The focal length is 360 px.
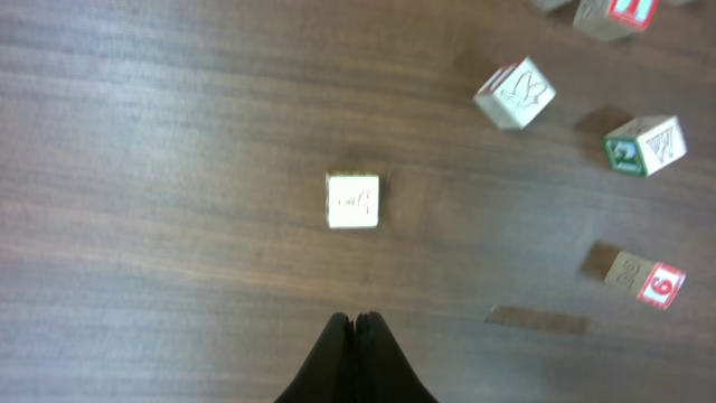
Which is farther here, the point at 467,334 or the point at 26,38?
the point at 467,334

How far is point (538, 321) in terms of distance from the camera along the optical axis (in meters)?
0.284

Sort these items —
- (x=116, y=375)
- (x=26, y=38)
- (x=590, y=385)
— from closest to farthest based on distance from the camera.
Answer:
(x=26, y=38) < (x=116, y=375) < (x=590, y=385)

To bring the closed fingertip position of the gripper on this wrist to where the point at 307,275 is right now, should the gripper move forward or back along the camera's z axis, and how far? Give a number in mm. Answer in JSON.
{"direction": "forward", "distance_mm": 159}

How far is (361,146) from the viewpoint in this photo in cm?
24.3

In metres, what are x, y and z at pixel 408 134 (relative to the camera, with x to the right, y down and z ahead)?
(0.033, -0.046, 0.246)

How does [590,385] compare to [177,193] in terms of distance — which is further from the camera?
[590,385]

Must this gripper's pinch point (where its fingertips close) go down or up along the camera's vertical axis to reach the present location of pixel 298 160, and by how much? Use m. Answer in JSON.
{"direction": "up", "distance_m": 0.061}

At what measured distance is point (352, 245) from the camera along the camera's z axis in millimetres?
254

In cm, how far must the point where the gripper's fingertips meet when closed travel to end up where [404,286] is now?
17.4

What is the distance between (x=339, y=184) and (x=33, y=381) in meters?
0.247

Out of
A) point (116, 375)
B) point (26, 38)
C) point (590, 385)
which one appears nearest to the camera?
point (26, 38)

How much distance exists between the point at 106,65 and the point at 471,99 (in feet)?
0.755

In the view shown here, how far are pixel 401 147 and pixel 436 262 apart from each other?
0.088 meters

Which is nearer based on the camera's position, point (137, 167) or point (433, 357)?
point (137, 167)

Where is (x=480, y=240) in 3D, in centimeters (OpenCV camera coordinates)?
(8.8, 2.7, 26.5)

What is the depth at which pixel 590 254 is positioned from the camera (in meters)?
0.279

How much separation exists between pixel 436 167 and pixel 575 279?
146 millimetres

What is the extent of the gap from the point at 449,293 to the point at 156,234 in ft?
0.681

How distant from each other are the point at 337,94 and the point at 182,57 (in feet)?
0.317

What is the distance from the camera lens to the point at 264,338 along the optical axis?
0.258 m

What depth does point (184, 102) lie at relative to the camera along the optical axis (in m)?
0.224

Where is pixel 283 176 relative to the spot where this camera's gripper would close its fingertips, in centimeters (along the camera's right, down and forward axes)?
(-5.0, -5.1, 14.5)

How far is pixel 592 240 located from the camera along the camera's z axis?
0.278 meters

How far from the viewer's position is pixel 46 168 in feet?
0.724

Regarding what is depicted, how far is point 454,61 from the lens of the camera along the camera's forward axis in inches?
9.47

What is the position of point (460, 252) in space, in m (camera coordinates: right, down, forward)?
(0.073, 0.036, 0.265)
